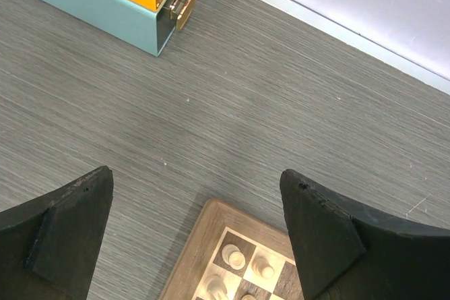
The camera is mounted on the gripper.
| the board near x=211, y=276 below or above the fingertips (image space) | below |
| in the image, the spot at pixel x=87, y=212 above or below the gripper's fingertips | below |
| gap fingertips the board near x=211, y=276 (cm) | 14.4 |
